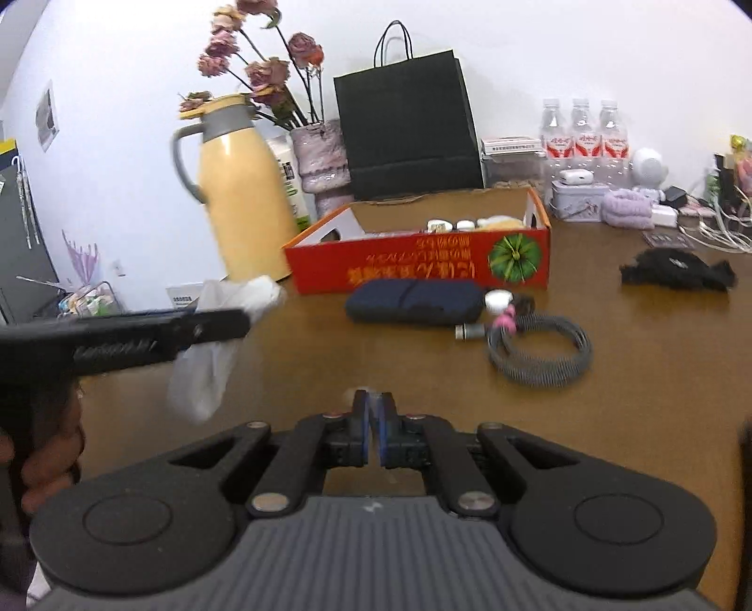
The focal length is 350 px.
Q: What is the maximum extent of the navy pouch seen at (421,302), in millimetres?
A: 144 millimetres
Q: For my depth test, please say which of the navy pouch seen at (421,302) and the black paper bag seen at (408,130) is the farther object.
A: the black paper bag
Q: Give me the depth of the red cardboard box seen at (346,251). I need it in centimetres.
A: 41.1 centimetres
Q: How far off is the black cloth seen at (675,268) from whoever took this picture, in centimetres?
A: 28.1 centimetres
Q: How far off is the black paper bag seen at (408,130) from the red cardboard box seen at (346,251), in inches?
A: 12.9 inches
